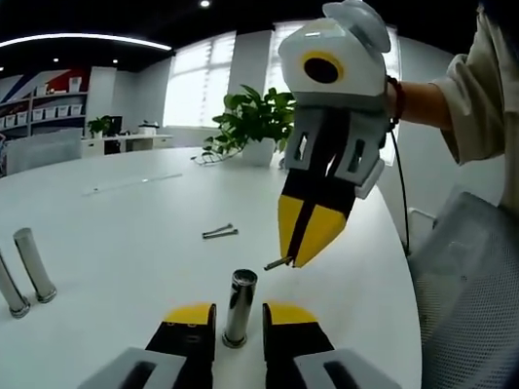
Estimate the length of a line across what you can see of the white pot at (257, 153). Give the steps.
Physical size: about 12.8 cm
Opposite edges: (242, 152), (273, 152)
Size in the image = 273 - 242 = 31 px
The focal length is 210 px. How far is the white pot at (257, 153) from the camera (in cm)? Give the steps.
Distance = focal length * physical size / size in the image = 210 * 12.8 / 31 = 86.7 cm
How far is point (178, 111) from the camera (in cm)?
351.0
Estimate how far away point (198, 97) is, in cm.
316.0
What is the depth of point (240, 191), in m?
0.47
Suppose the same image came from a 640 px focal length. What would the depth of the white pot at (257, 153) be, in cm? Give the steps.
Distance = focal length * physical size / size in the image = 640 * 12.8 / 31 = 264.3 cm
